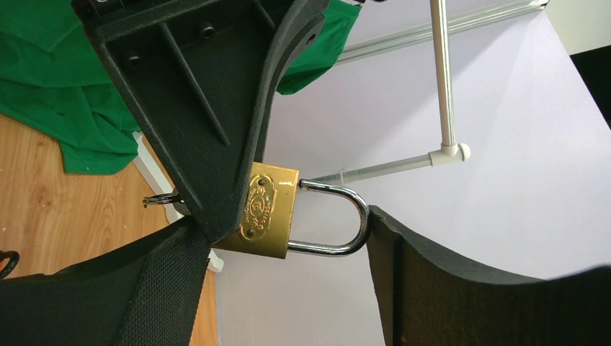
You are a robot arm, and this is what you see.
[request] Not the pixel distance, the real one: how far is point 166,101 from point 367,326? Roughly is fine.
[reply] Best guess: 66 cm.
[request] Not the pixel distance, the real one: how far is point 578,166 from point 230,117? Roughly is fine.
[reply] I get 82 cm.
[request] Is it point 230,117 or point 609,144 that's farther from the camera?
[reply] Point 609,144 is deeper.
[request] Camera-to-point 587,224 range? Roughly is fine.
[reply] The camera is 62 cm from point 587,224.
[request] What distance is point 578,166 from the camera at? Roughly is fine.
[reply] Depth: 66 cm.
